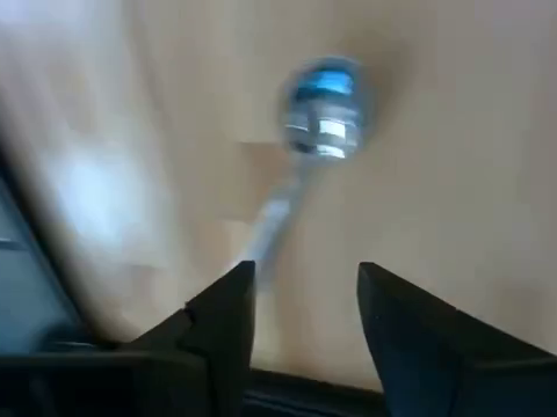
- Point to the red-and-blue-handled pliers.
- no red-and-blue-handled pliers in this image
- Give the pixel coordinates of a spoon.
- (312, 127)
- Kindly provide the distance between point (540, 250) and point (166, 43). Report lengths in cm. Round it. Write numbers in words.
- twenty-one centimetres
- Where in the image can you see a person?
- no person in view
